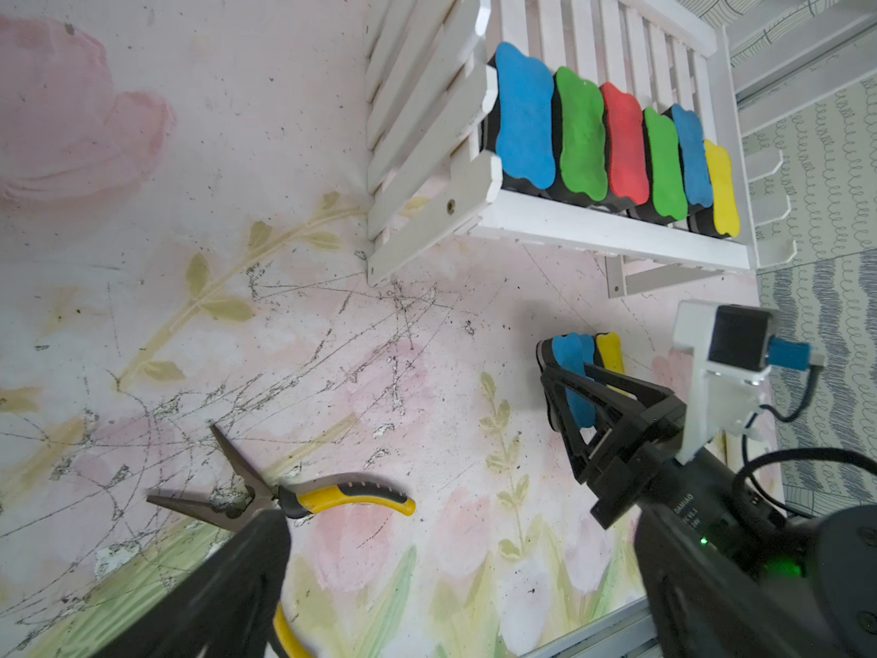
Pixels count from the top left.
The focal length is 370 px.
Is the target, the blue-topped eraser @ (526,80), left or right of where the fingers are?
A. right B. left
A.
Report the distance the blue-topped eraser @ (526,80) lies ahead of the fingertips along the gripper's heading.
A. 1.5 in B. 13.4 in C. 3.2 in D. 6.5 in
D.
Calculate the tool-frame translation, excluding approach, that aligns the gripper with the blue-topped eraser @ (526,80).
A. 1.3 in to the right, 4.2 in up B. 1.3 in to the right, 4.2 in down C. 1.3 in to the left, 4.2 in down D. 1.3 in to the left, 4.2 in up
A.
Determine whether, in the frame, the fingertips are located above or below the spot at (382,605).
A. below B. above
B.
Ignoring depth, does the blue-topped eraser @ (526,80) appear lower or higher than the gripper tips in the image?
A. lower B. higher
B.
